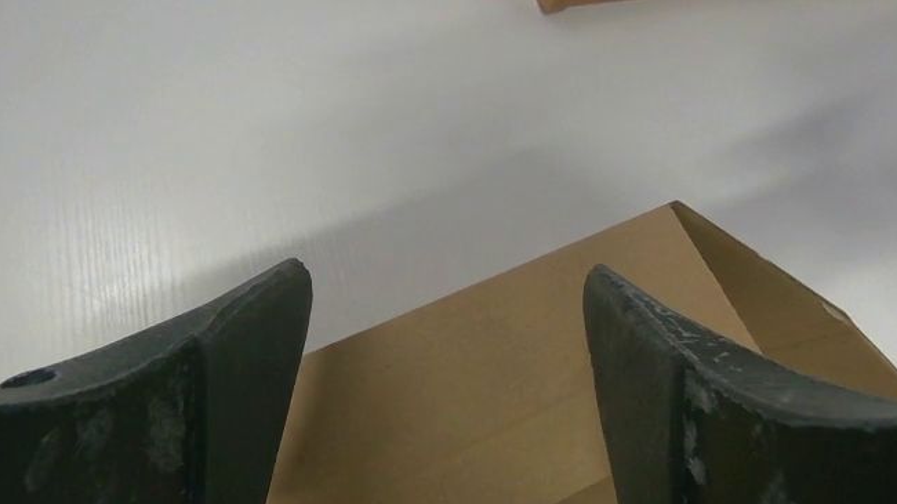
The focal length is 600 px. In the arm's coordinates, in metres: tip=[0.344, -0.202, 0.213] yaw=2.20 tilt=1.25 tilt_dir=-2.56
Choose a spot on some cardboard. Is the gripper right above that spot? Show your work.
Cardboard: pixel (443, 431)
Where the gripper would land: (407, 357)
Gap right in the image ≈ 0.002 m
Gap up in the image ≈ -0.038 m
Image right, in the arm's axes = (cos(yaw), sin(yaw)) = (cos(2.20), sin(2.20)) = (-0.589, 0.808)
Image up, in the arm's axes = (-sin(yaw), cos(yaw)) = (-0.808, -0.589)
Move = gap right × image right + gap up × image up = 0.002 × (-0.589, 0.808) + (-0.038) × (-0.808, -0.589) = (0.030, 0.024) m
Goal = tip + move = (0.344, -0.202) + (0.030, 0.024) = (0.374, -0.178) m
Distance to move = √(0.030² + 0.024²) = 0.038 m
Lined up (within 0.02 m)? 0.038 ≥ 0.02, so no
